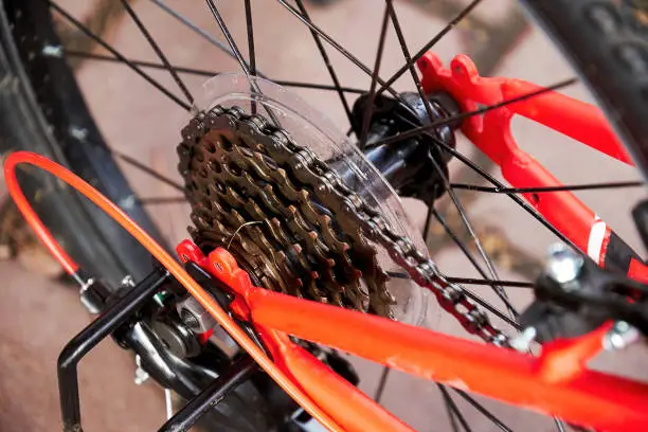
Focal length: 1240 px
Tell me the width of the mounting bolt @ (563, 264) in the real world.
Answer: 1.2 cm.
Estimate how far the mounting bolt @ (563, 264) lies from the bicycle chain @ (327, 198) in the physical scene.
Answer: 11.8 cm.
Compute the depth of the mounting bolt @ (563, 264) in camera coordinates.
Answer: 40.0 cm.
